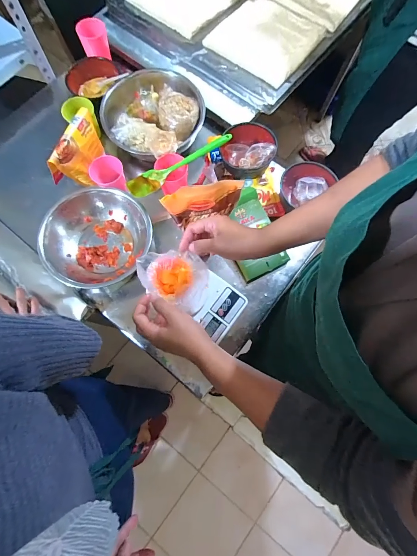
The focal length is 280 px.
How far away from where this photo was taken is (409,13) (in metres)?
0.72

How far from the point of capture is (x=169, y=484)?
3.762 feet

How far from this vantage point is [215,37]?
754 mm

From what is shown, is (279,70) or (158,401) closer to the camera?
(279,70)

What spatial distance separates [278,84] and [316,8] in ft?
0.94

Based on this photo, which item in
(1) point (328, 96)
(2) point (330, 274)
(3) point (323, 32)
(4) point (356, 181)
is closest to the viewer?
(2) point (330, 274)

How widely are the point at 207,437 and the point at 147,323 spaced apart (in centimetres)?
100.4

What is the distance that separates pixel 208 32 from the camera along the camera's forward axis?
30.15 inches

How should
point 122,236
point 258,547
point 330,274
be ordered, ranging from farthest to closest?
point 258,547, point 122,236, point 330,274

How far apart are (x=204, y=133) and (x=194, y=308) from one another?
50.4 centimetres

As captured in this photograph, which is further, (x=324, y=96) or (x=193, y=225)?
(x=324, y=96)

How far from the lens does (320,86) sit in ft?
4.73

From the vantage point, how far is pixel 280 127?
62.86 inches

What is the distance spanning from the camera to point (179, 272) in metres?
0.54

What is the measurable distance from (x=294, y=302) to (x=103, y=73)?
2.653 ft

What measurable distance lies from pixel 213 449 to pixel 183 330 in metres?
1.03

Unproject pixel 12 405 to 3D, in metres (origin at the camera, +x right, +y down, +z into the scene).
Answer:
(-0.157, 0.102, 0.223)

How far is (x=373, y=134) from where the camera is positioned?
1041 mm

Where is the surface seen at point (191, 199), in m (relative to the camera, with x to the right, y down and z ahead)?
(-0.029, -0.131, 0.466)

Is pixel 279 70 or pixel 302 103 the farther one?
pixel 302 103

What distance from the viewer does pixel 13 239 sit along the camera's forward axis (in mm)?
690

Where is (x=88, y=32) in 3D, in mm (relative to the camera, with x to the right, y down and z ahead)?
(-310, -633, 717)

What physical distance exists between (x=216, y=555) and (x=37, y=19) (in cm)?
275.1
